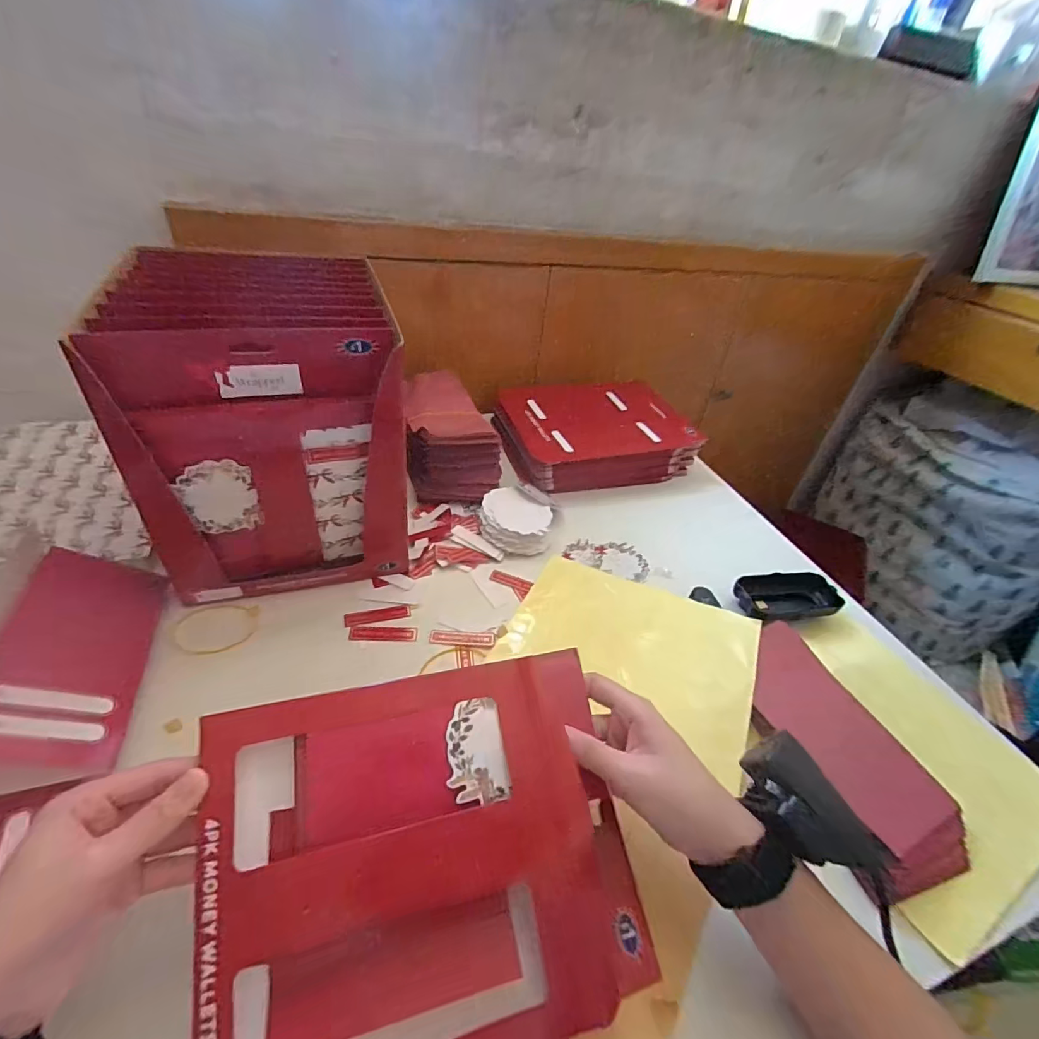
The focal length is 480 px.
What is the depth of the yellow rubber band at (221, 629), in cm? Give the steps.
Edges: (172, 635), (258, 624)
Physical size ≈ 7.5 cm
Size in pixels = √((258 − 172)² + (635 − 624)²) = 87 px
Depth = focal length × physical size ÷ size in pixels = 480 × 7.5 ÷ 87 = 41.4 cm
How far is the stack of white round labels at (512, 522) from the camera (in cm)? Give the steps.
Edges: (480, 520), (554, 520)
Physical size ≈ 8.7 cm
Size in pixels = 554 − 480 = 74 px
Depth = focal length × physical size ÷ size in pixels = 480 × 8.7 ÷ 74 = 56.4 cm
